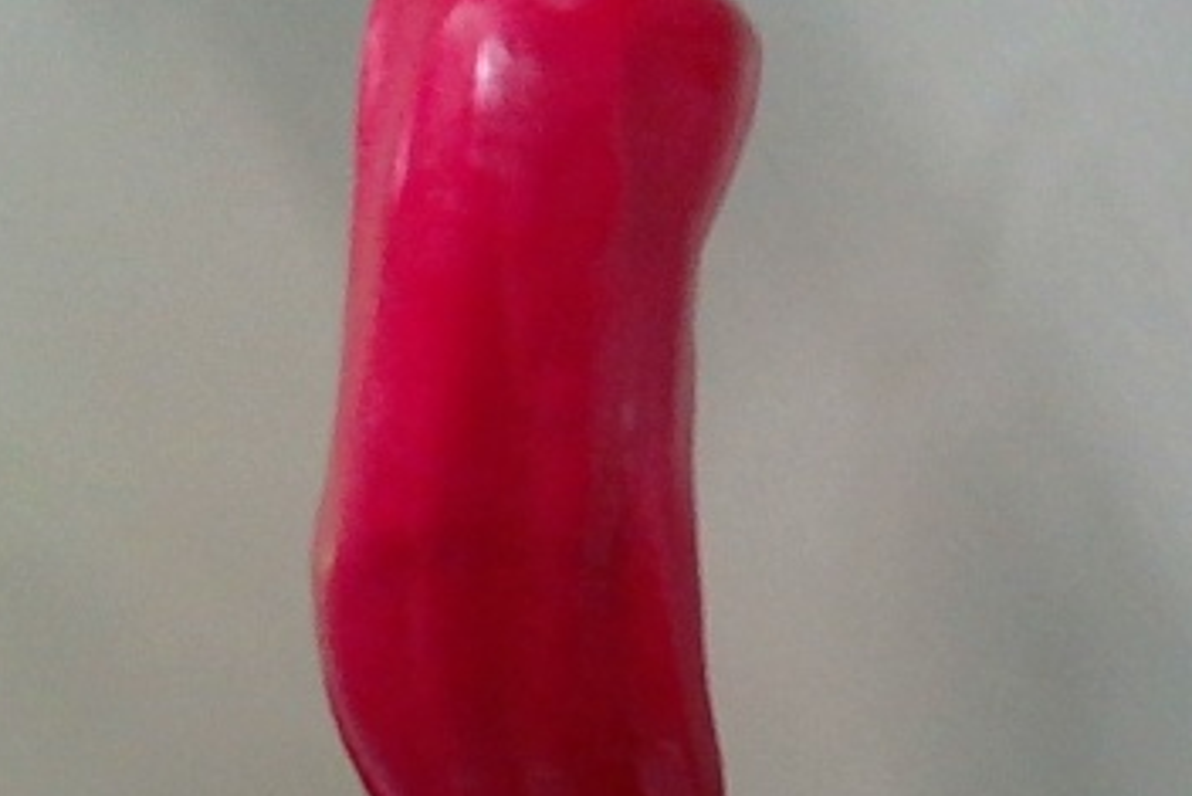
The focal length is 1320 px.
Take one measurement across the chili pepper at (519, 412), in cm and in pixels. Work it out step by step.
Physical span ≈ 2.8 cm
Edges: (338, 405), (687, 419)
Span in pixels = √((687 - 338)² + (419 - 405)²) = 349 px
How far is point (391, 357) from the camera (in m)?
0.101
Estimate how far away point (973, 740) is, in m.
0.303
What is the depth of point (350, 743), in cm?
11.2
